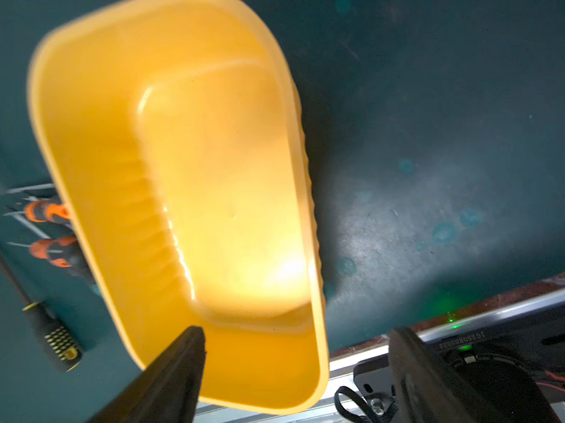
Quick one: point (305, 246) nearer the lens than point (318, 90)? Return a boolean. true
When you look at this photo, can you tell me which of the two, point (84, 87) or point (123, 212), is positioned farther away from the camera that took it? point (123, 212)
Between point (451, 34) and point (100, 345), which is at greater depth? point (100, 345)
